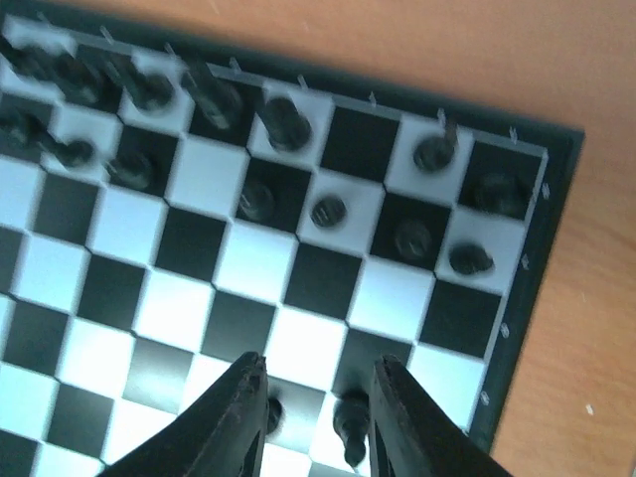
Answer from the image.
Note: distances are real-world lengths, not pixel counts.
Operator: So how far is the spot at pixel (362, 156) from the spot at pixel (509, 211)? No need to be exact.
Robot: 68 mm
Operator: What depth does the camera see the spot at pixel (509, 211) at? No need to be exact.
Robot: 169 mm
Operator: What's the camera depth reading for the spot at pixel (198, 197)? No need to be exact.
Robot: 178 mm
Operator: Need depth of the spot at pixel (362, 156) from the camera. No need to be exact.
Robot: 172 mm
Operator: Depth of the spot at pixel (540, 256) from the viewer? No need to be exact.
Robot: 169 mm
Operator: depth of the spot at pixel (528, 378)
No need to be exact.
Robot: 186 mm
